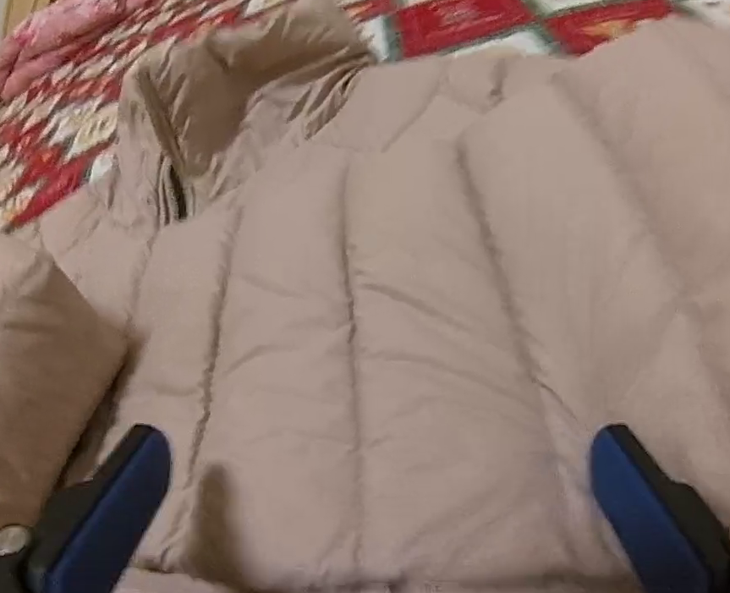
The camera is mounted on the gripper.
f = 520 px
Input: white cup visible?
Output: No
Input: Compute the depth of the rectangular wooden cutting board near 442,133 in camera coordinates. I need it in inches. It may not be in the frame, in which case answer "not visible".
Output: not visible
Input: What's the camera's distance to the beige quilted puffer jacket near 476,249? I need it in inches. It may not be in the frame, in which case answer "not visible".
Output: Around 6.3 inches
